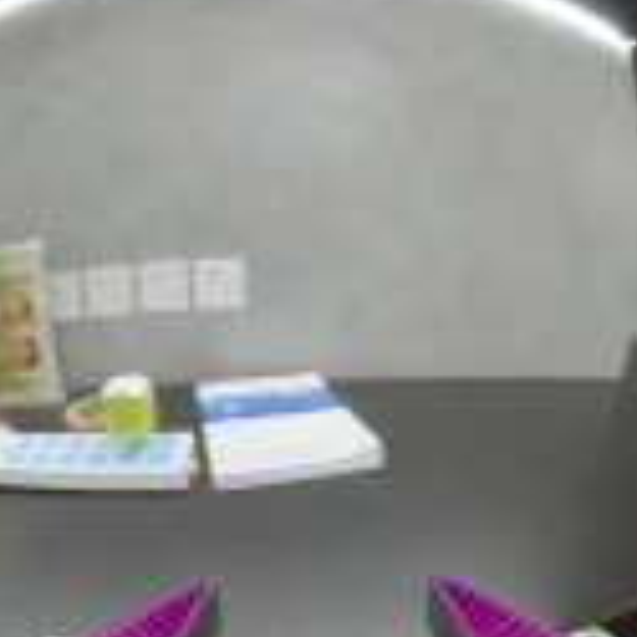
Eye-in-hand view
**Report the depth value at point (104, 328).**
Looks like 0.770 m.

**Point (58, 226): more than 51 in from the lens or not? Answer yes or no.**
No.

